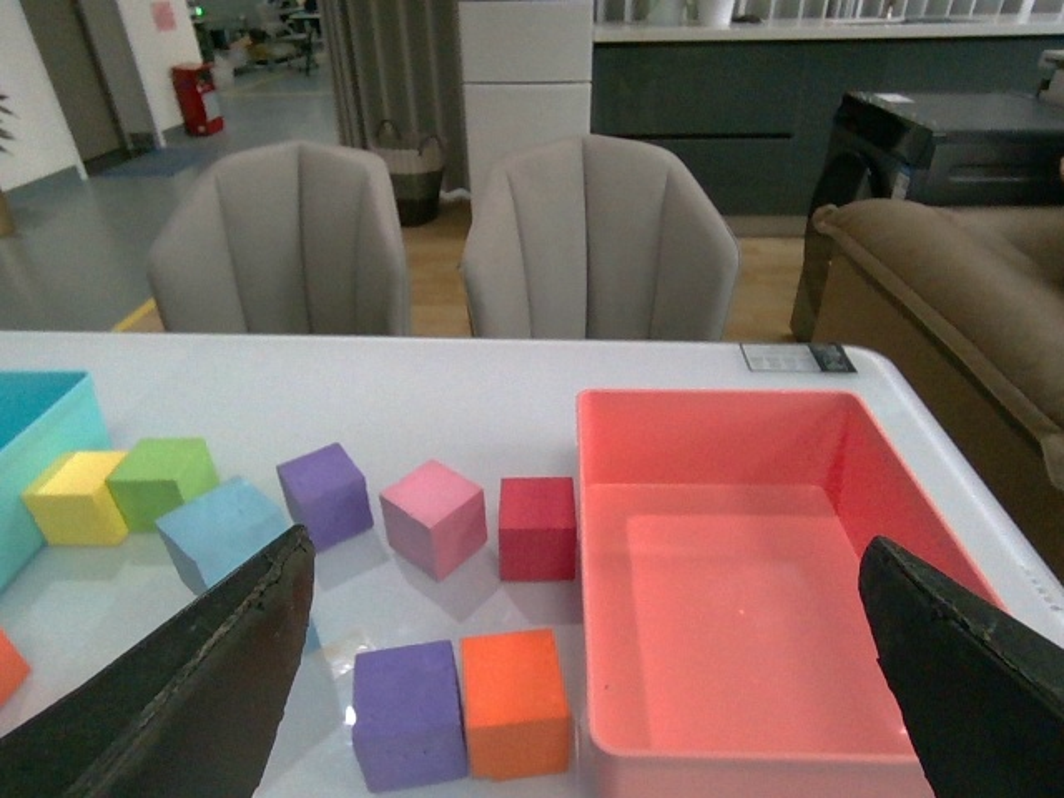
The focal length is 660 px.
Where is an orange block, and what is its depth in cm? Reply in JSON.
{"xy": [519, 719], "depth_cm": 38.0}
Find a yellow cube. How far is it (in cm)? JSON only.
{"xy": [72, 506], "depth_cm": 55.4}
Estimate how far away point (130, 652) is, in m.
0.07
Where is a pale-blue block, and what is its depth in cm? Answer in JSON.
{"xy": [211, 532], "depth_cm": 47.6}
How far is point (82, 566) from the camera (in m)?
0.56
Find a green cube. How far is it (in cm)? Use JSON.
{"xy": [163, 472], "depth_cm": 56.8}
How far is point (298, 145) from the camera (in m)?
1.18
